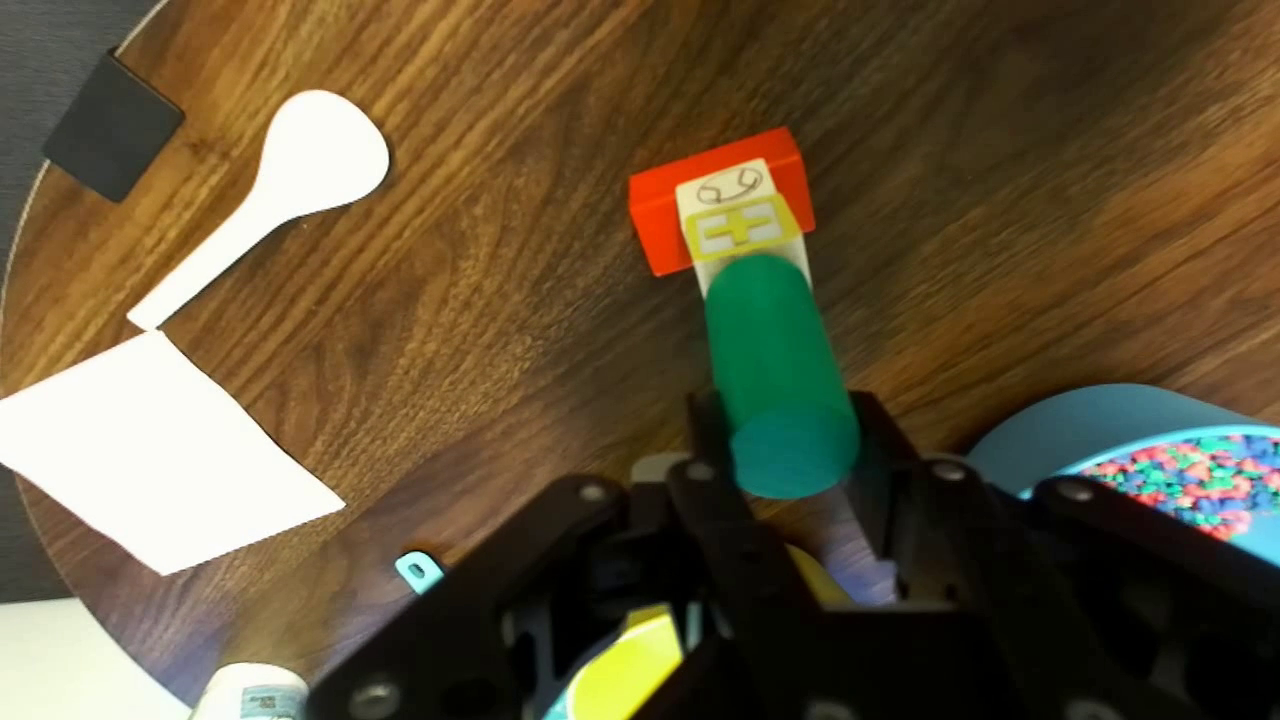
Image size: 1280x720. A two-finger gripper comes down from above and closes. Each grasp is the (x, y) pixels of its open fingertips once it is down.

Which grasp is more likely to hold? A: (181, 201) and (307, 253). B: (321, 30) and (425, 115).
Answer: A

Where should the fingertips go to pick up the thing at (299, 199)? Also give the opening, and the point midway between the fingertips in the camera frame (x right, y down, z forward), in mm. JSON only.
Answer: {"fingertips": [[220, 171], [319, 240]], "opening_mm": 39, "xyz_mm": [-139, -58, 272]}

